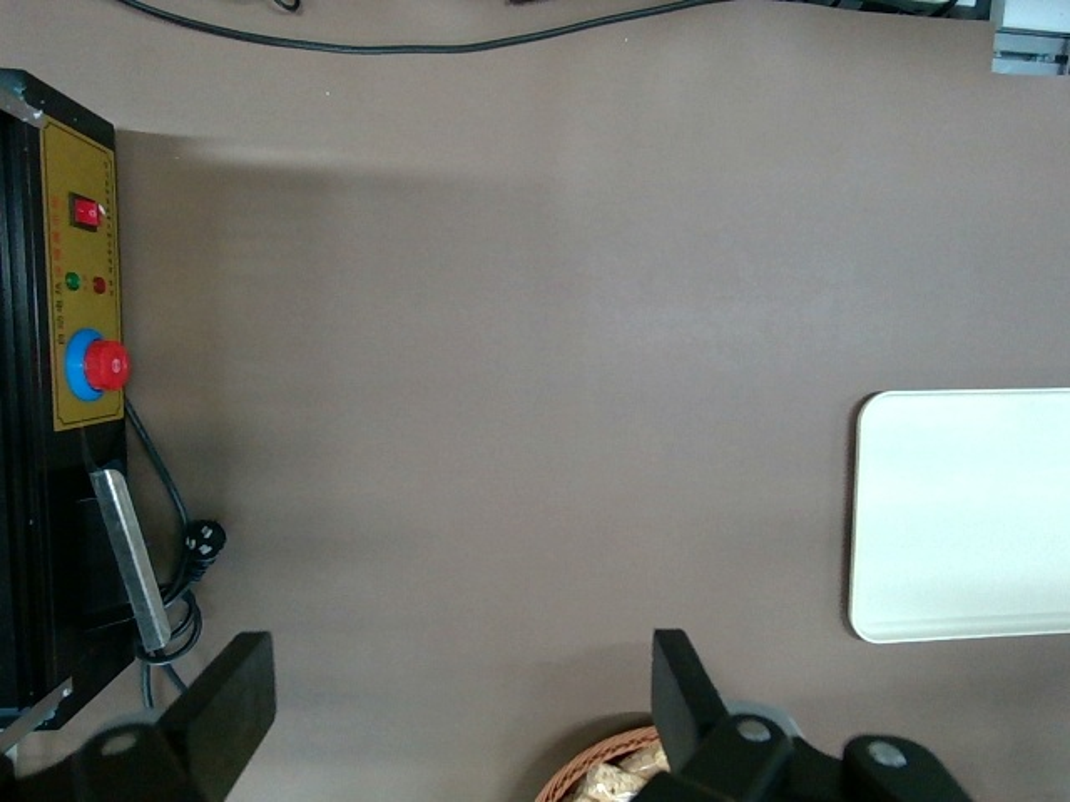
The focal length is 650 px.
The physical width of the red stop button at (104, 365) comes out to 3.2 cm.
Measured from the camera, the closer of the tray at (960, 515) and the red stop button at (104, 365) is the red stop button.
